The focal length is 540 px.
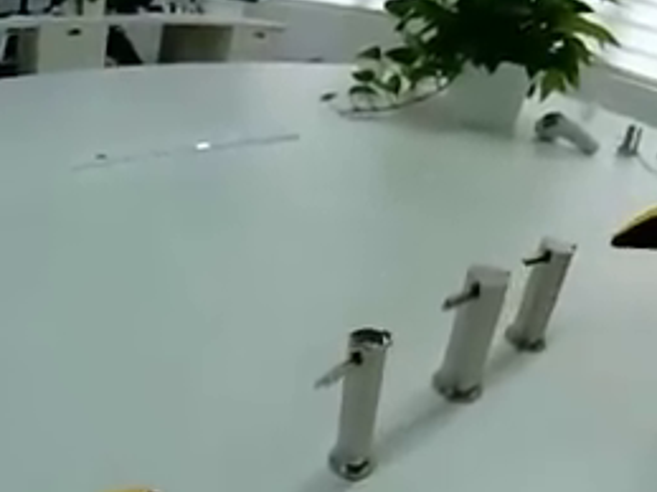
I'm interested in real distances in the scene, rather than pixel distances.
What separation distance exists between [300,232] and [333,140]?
0.291m

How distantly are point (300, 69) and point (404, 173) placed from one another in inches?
29.04

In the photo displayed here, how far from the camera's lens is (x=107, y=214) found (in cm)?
38.9

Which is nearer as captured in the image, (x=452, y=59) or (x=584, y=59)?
(x=452, y=59)

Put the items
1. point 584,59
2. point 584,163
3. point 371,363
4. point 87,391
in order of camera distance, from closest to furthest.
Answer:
point 371,363 < point 87,391 < point 584,163 < point 584,59

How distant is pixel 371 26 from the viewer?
3212 millimetres

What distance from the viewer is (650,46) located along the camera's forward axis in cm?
198.8

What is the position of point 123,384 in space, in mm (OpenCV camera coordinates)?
(-98, 61, 231)

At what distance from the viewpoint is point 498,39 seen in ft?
2.633

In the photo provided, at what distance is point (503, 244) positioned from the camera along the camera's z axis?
0.431 meters

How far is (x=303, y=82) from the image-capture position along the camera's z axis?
1.047 meters

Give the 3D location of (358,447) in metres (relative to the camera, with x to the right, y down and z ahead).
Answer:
(0.009, 0.076, 0.194)

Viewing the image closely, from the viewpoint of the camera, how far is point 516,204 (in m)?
0.538

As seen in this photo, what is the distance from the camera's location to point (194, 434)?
0.687 ft

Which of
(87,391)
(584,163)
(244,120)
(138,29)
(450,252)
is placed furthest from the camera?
(138,29)

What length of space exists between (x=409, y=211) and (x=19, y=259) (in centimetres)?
32.2

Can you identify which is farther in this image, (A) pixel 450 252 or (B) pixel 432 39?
(B) pixel 432 39

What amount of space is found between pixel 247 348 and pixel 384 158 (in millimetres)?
400

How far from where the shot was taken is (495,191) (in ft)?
1.847

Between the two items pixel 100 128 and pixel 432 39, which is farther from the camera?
pixel 432 39

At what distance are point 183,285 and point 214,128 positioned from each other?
14.66 inches

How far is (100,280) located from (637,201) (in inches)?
25.85

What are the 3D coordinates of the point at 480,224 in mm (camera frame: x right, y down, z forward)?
(136, -20, 467)
